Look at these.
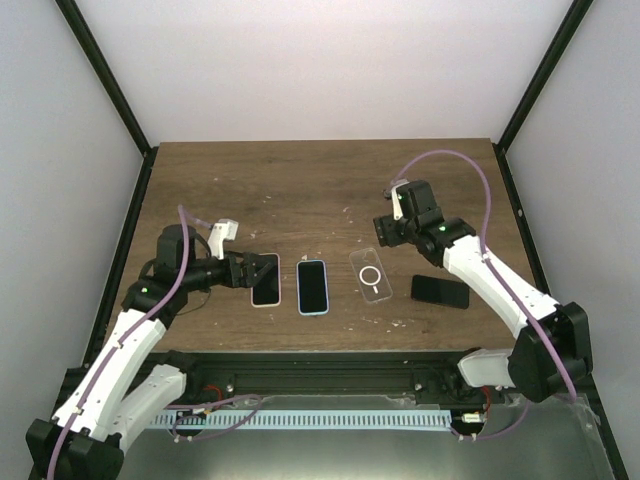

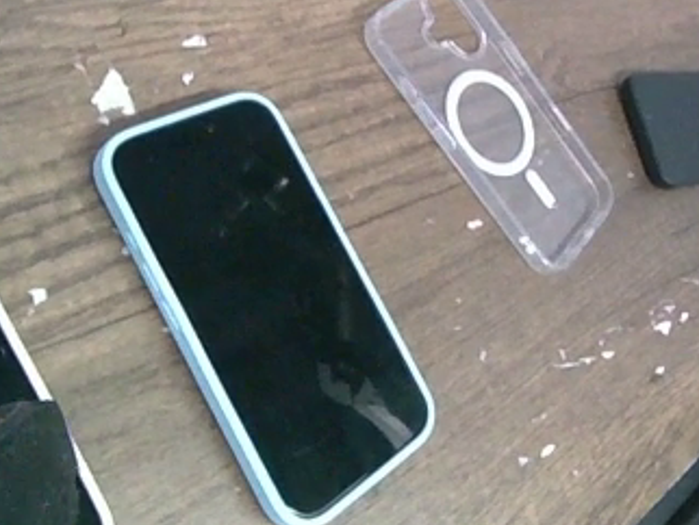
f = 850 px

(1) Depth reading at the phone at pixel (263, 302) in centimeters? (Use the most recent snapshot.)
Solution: about 30.4 centimeters
